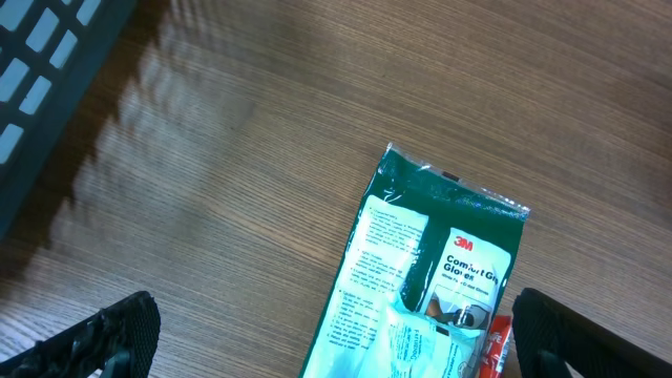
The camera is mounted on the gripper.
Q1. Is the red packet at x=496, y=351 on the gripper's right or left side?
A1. right

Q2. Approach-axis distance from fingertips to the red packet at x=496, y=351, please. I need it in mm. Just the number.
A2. 96

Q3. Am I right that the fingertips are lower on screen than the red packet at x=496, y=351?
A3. no

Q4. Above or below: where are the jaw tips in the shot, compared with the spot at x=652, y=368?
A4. above

